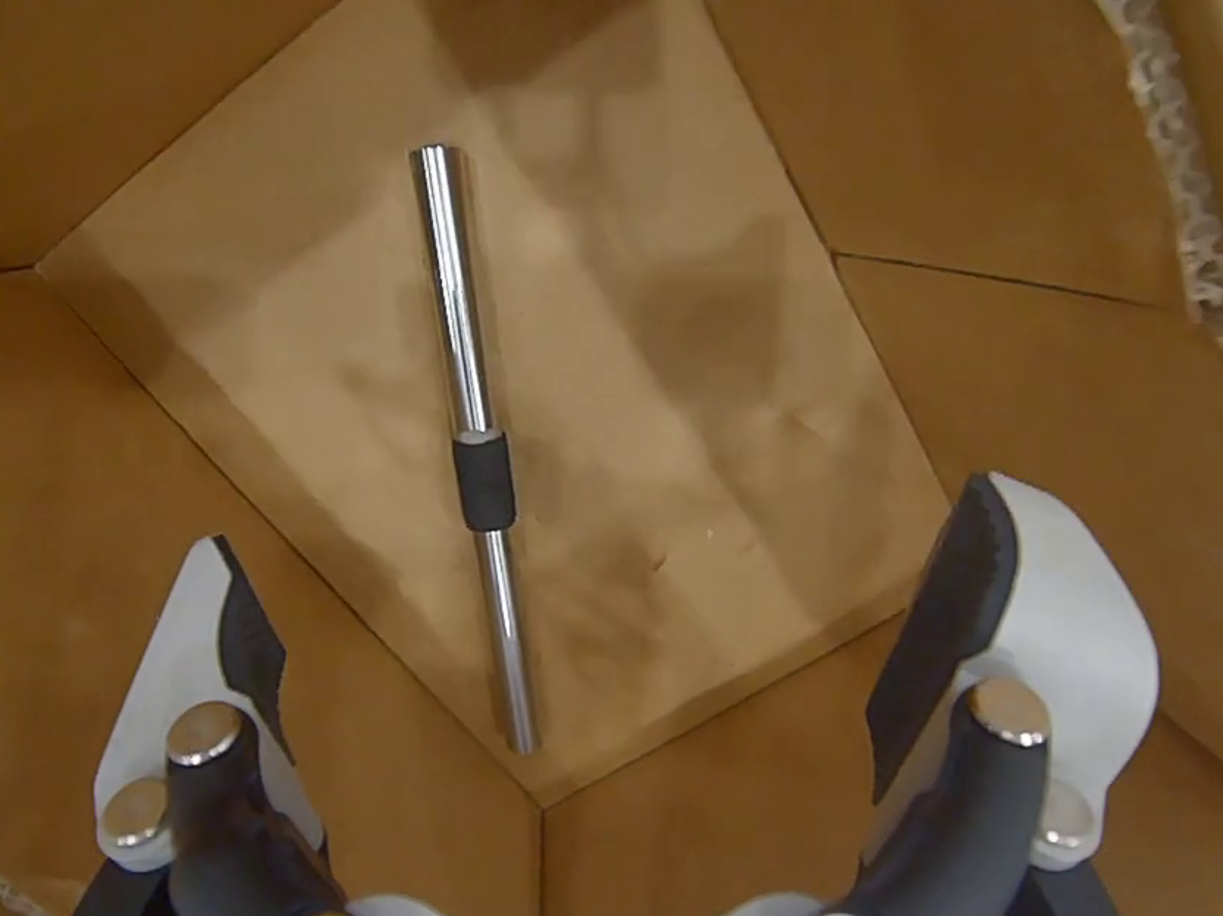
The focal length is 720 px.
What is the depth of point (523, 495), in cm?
26.8
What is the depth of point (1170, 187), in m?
0.092
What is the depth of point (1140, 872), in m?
0.184
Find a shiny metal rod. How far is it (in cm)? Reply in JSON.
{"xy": [474, 413], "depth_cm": 24.0}
